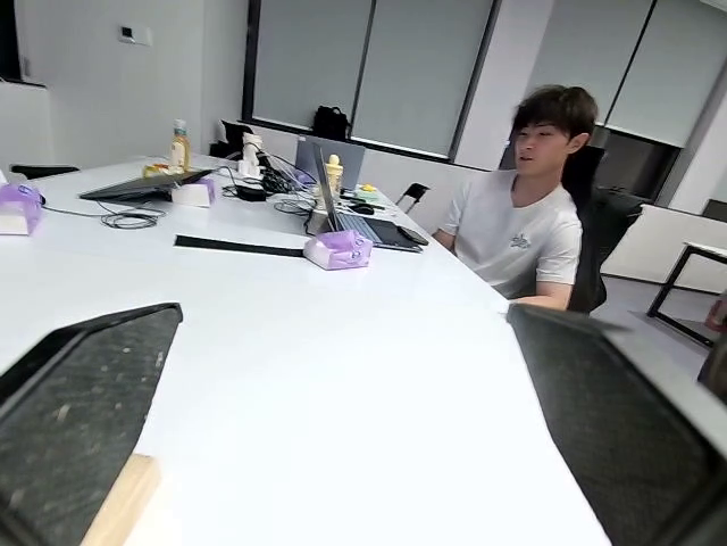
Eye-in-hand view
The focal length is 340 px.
### Can you estimate how far the spot at pixel <93, 407> is from the spot at pixel <39, 201>?
A: 33 cm B: 15 cm C: 73 cm
C: 73 cm

### Can you estimate how far the spot at pixel <460, 429> is from the spot at pixel <570, 142>?
A: 93 cm B: 213 cm C: 140 cm D: 322 cm
A: 93 cm

### Can you estimate how far the spot at pixel <574, 448> is from the spot at pixel <155, 315>?
A: 10 cm B: 17 cm
A: 10 cm

### What depth does the camera see the spot at pixel <570, 142> at?
A: 92 cm B: 19 cm C: 42 cm
A: 92 cm

### Which is closest to the camera between the spot at pixel <460, 429> and the spot at pixel <155, 315>?
A: the spot at pixel <460, 429> B: the spot at pixel <155, 315>
B: the spot at pixel <155, 315>

### What distance separates the spot at pixel <39, 201> from the camera?
A: 194 cm B: 106 cm C: 58 cm
C: 58 cm

### The spot at pixel <93, 407> — depth?
A: 11 cm B: 6 cm
B: 6 cm

